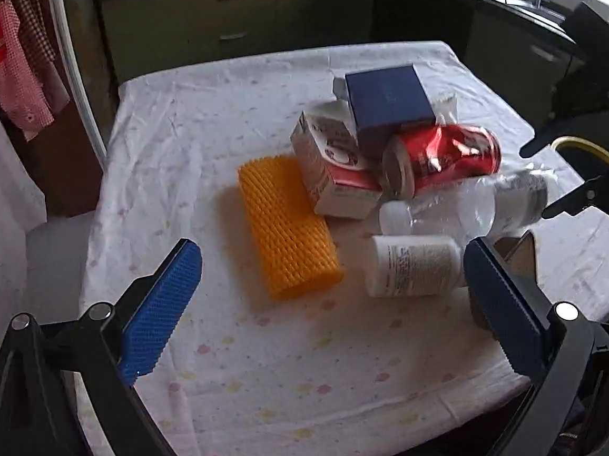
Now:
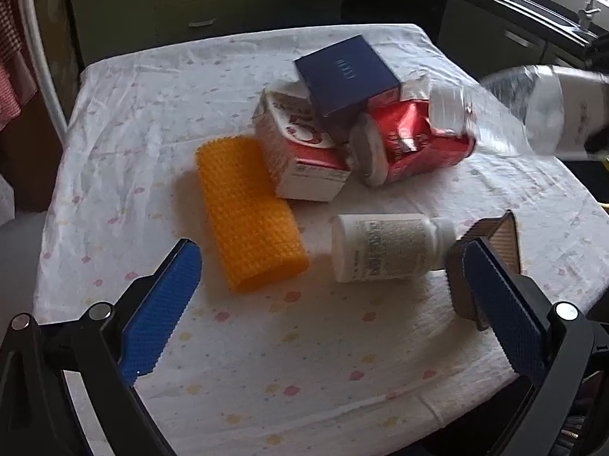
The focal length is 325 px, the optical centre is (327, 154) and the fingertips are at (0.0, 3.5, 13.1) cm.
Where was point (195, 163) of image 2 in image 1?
[237, 181]
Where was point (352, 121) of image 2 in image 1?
[384, 144]
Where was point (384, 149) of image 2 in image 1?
[412, 168]
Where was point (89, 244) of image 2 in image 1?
[136, 254]
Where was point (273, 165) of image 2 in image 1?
[312, 184]
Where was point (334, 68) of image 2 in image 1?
[369, 93]
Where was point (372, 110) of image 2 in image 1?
[402, 132]
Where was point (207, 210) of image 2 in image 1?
[250, 225]
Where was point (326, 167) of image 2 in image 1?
[361, 188]
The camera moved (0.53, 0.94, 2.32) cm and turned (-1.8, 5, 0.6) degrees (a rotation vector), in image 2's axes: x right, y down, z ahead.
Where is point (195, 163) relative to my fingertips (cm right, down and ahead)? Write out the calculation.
Match in image 1: (237, 181)
Lens distortion: too large to triangulate
Estimated depth ≈ 29.3 cm
Right of the camera ≈ -12.6 cm
Down from the camera ≈ 0.9 cm
Offset = (right, down, depth) - fingertips = (-12.6, 0.9, 29.3) - (0.0, 3.5, 13.1) = (-12.6, -2.6, 16.2) cm
Between the fingers? no
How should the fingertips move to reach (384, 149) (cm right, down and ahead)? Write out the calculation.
Match in image 1: (412, 168)
Lens distortion: small
Corrected for the turn = (412, 168) rotated by (1.8, -5, -0.6) degrees = (382, 157)
Disparity in y = 157 - 149 = 8 px, too small to triangulate
Estimated depth ≈ 25.2 cm
Right of the camera = (x - centre x) * depth / focal length = (384 - 327) * 25.2 / 325 = 4.4 cm
Down from the camera = (y - centre y) * depth / focal length = (149 - 154) * 25.2 / 325 = -0.4 cm
Offset = (right, down, depth) - fingertips = (4.4, -0.4, 25.2) - (0.0, 3.5, 13.1) = (4.4, -3.9, 12.1) cm
Between the fingers? no
